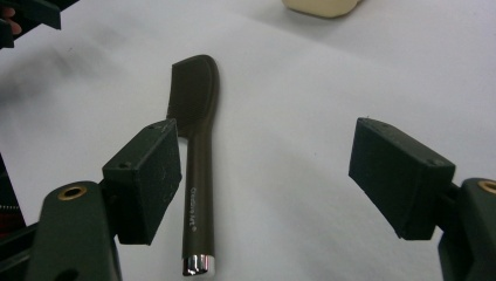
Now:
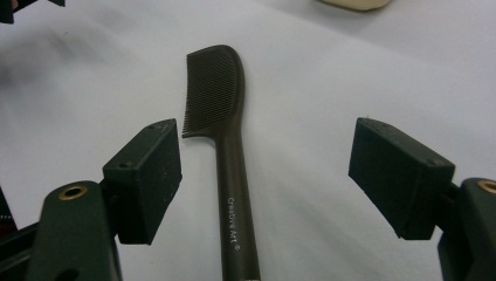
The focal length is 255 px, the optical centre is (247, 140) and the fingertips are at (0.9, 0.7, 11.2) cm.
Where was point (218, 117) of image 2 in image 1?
[192, 120]
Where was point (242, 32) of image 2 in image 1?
[221, 42]
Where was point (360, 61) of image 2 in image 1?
[323, 65]
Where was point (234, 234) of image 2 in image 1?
[193, 218]
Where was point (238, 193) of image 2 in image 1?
[201, 184]
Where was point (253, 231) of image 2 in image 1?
[212, 216]
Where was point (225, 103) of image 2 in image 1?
[199, 107]
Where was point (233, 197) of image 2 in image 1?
[195, 187]
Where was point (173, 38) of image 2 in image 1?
[161, 50]
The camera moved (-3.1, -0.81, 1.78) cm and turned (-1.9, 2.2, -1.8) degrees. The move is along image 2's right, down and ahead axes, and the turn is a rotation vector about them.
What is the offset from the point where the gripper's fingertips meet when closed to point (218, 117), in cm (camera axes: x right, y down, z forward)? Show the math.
Same point in image 1: (192, 120)
Lens distortion: small
With the camera's turn undone = (192, 120) rotated by (1.9, -2.2, 1.8) degrees = (182, 109)
Parallax in x = 182 - 218 = -36 px
Pixels from centre = 182 - 247 = -65 px
Depth = (focal length * move right - pixels from centre * move ahead) / parallax = (255 * (-3.1) - (-65) * 1.78) / (-36) = (-790.5 - (-115.7)) / (-36) = -674.8 / (-36) = 18.7 cm
Right of the camera = (x - centre x) * depth / focal length = (218 - 247) * 18.7 / 255 = -2.1 cm
Down from the camera = (y - centre y) * depth / focal length = (117 - 140) * 18.7 / 255 = -1.7 cm
From the fingertips = (right, down, depth) - fingertips = (-2.1, -1.7, 18.7) - (0.9, 0.7, 11.2) = (-3.0, -2.4, 7.5) cm
Between the fingers? no
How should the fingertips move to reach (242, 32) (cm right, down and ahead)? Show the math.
Same point in image 1: (221, 42)
Lens distortion: small
With the camera's turn undone = (221, 42) rotated by (1.9, -2.2, 1.8) degrees = (214, 31)
Parallax in x = 214 - 242 = -28 px
Pixels from centre = 214 - 247 = -33 px
Depth = (focal length * move right - pixels from centre * move ahead) / parallax = (255 * (-3.1) - (-33) * 1.78) / (-28) = (-790.5 - (-58.74)) / (-28) = -731.76 / (-28) = 26.1 cm
Right of the camera = (x - centre x) * depth / focal length = (242 - 247) * 26.1 / 255 = -0.5 cm
Down from the camera = (y - centre y) * depth / focal length = (32 - 140) * 26.1 / 255 = -11.1 cm
From the fingertips = (right, down, depth) - fingertips = (-0.5, -11.1, 26.1) - (0.9, 0.7, 11.2) = (-1.4, -11.8, 14.9) cm
Between the fingers? no
